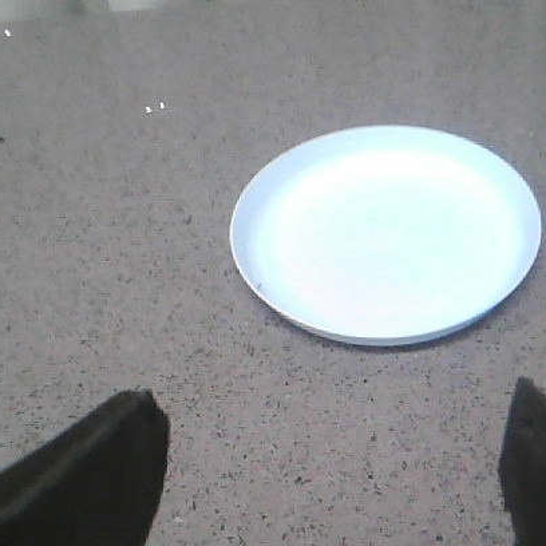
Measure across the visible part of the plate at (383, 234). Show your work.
Physical span ≈ 18.2 cm
Opposite edges: (230, 235), (539, 235)
Span in pixels = 539 − 230 = 309 px
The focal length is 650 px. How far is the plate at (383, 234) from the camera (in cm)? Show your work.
Depth = focal length × physical span / span in pixels = 650 × 18.2 / 309 = 38.3 cm
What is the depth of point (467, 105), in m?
0.499
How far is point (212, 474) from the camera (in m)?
0.312
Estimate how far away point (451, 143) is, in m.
0.441
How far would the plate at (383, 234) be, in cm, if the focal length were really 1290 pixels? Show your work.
Depth = focal length × physical span / span in pixels = 1290 × 18.2 / 309 = 76.0 cm
